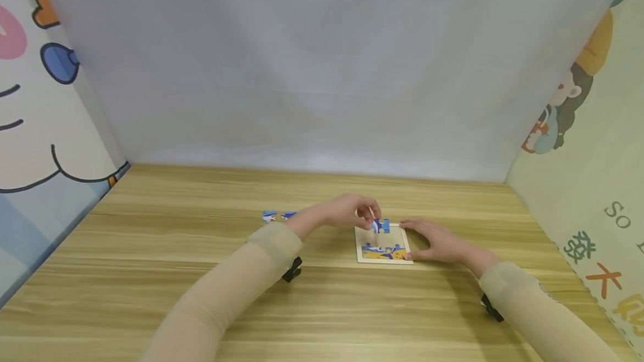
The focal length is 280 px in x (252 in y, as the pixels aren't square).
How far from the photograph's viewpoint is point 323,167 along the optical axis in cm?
73.9

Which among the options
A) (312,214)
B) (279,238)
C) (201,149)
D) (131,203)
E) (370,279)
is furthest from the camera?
(201,149)

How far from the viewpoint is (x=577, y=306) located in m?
0.476

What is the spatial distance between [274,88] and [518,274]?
598 mm

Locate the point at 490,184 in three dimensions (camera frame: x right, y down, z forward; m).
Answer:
(0.461, 0.011, 0.746)

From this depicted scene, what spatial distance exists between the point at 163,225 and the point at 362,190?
0.443m

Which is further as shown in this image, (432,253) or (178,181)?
(178,181)

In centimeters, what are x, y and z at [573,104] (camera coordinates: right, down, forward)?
(51.9, -17.5, 56.1)

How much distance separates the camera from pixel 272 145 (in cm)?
71.0

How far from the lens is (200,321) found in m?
0.291

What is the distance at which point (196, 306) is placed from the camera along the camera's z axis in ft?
0.992

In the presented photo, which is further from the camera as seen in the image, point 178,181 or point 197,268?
point 178,181

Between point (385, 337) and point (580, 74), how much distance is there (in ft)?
2.222

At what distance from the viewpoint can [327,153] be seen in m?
0.721

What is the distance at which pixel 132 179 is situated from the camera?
687mm

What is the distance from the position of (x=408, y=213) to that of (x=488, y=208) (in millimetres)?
212

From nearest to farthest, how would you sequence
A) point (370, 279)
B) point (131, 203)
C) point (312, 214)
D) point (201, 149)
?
point (312, 214) → point (370, 279) → point (131, 203) → point (201, 149)

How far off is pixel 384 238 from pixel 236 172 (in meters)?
0.416

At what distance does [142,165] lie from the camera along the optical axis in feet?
2.386

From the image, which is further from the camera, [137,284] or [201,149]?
[201,149]

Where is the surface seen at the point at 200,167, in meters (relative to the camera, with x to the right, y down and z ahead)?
(-0.318, -0.038, 0.740)

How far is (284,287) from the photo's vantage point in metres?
0.489

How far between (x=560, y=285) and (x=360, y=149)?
507 millimetres
